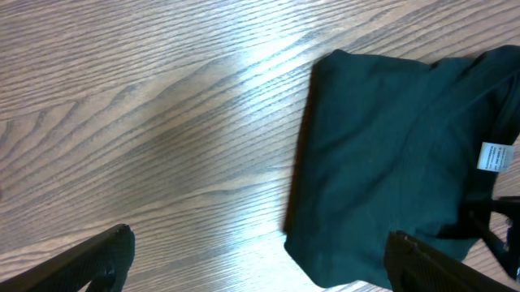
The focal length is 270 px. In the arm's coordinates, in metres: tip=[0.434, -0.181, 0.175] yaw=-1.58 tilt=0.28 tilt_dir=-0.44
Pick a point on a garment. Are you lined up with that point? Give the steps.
Garment: at (405, 113)
Where the gripper would land: (238, 144)
Offset right in the picture ≈ 0.171 m
Offset up in the picture ≈ 0.033 m
Picture right, in the arm's axes = (cos(yaw), sin(yaw)) = (cos(-1.58), sin(-1.58)) = (-0.009, -1.000)
Picture up, in the arm's axes = (-sin(yaw), cos(yaw)) = (1.000, -0.009)
Move = offset right × picture right + offset up × picture up = 0.171 × (-0.009, -1.000) + 0.033 × (1.000, -0.009) = (0.031, -0.171) m
New position = tip + move = (0.434, -0.181) + (0.031, -0.171) = (0.465, -0.352) m
Distance to move = √(0.031² + (-0.171)²) = 0.174 m
Lined up (within 0.02 m)? 0.174 ≥ 0.02, so no
